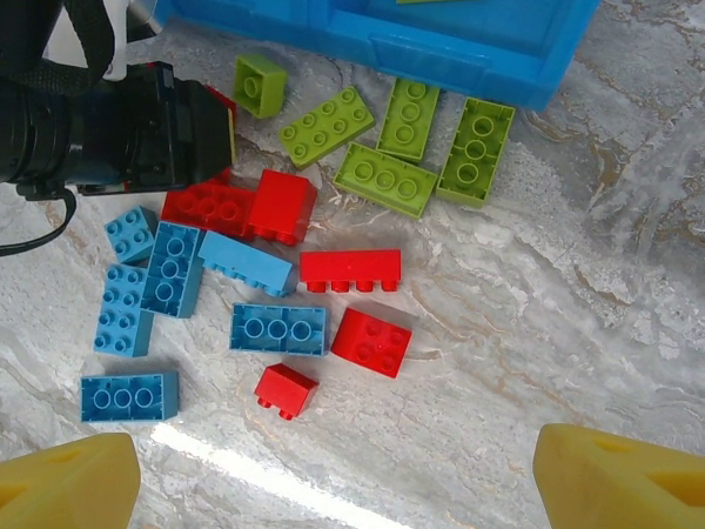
1. If the camera wanted to lean toward the blue bin at <523, 41>, which way would it lean, right or left?
Right.
2. To put the blue bin at <523, 41> at the image centre by sliding the object itself, should it move left or right?
Left.
